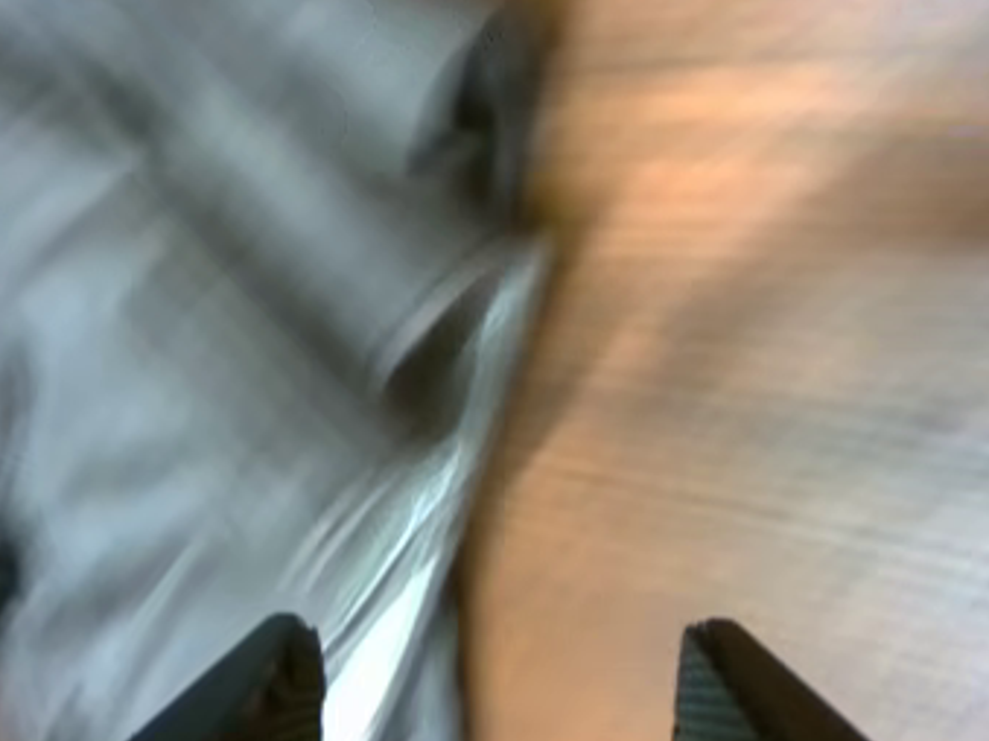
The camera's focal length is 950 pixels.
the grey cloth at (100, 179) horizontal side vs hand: left
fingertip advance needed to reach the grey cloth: 125 millimeters
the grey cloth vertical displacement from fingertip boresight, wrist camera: up 14 millimeters
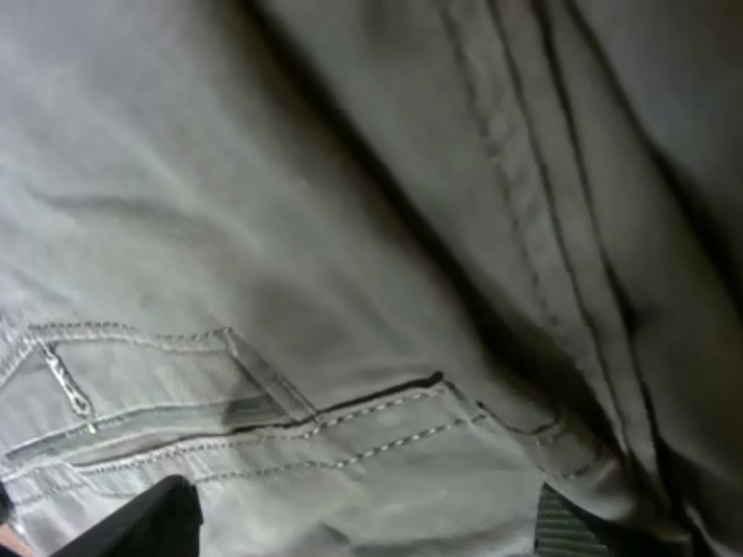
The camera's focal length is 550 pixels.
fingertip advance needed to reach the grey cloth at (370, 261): 6 millimeters
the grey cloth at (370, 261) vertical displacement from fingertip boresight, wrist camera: up 43 millimeters
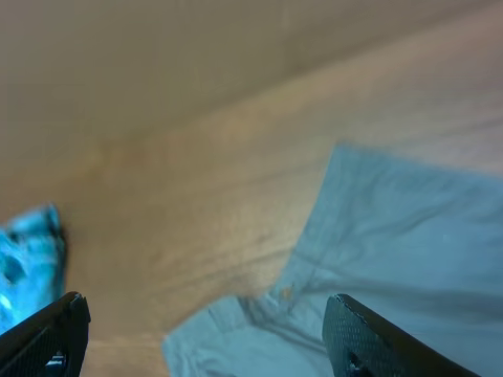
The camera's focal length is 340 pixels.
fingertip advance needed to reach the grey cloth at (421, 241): 257 millimeters
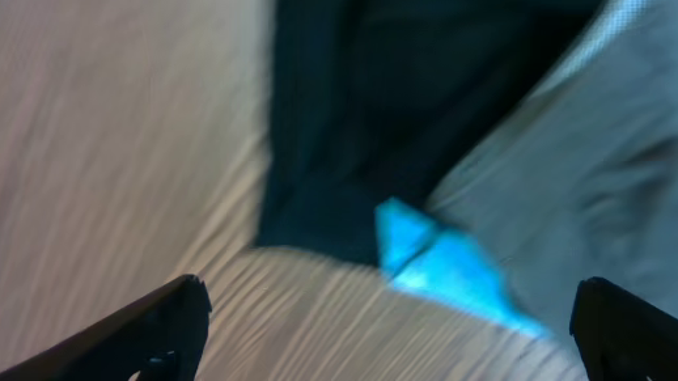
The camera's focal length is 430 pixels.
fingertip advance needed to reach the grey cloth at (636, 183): 77 millimeters
